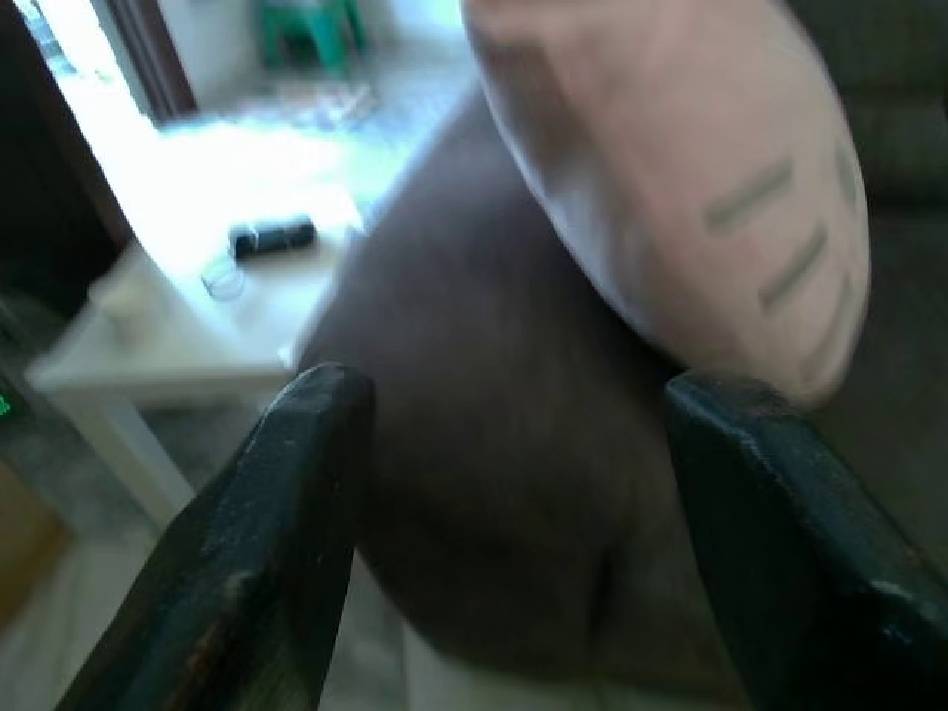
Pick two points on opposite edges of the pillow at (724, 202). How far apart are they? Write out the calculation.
Actual size ≈ 22.0 cm
Endpoints: (538, 202), (865, 202)
Apparent size = 865 - 538 = 327 px
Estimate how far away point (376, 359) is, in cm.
36.3
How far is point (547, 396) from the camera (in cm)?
35.5
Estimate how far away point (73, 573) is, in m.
0.94
